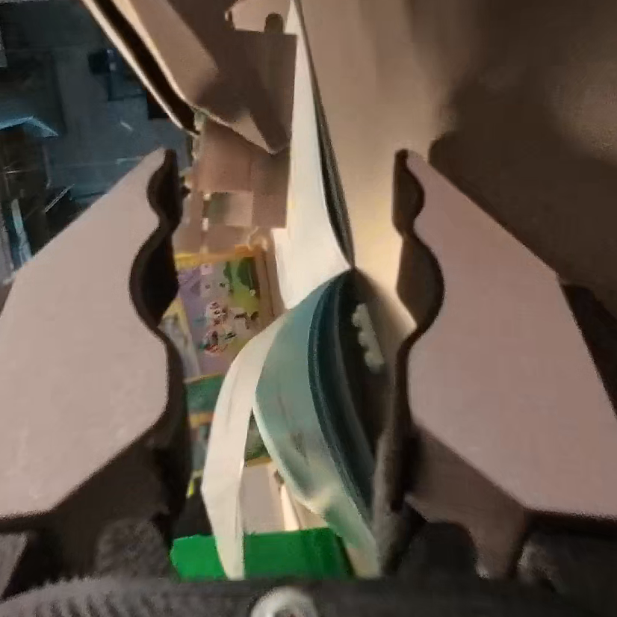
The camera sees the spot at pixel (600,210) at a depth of 8.9 cm.
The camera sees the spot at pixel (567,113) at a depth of 9.1 cm.
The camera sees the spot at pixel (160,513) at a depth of 7.9 cm.
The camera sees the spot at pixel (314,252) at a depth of 28.4 cm.
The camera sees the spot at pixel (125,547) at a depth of 6.3 cm.
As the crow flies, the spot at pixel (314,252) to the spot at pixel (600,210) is 20.0 cm.
